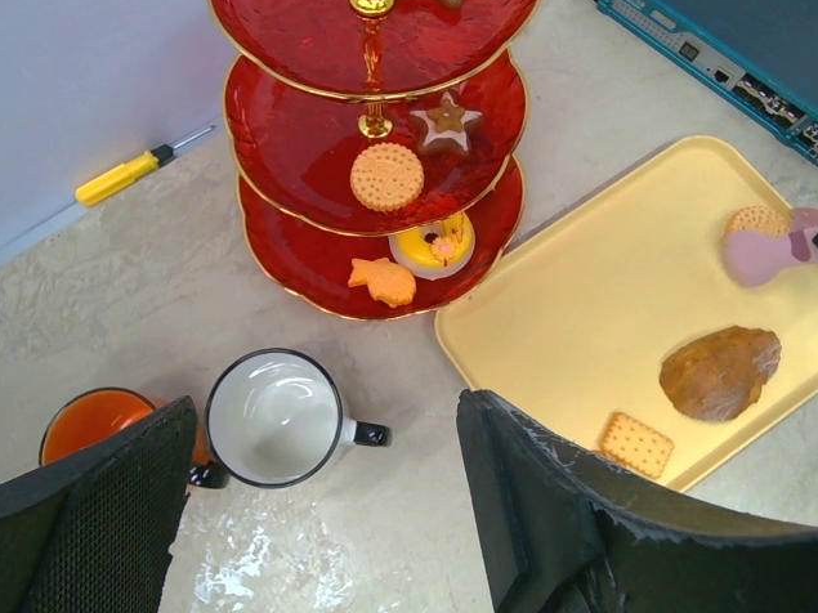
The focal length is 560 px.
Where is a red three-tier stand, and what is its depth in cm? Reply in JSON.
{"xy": [351, 59], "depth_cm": 26.3}
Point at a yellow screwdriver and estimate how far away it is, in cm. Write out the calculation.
Location: (153, 159)
Opposite edges: (79, 200), (211, 125)
Apparent span = sqrt((211 - 79)^2 + (200 - 125)^2) = 152 px
Actual span ≈ 14.1 cm
Distance = focal length * actual span / apparent span = 560 * 14.1 / 152 = 51.9 cm
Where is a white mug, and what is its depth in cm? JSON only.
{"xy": [278, 425], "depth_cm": 44.2}
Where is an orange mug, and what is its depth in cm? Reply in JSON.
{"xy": [104, 410], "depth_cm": 38.7}
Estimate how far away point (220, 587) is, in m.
0.415
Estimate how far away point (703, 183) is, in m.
0.472
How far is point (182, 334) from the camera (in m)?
0.470
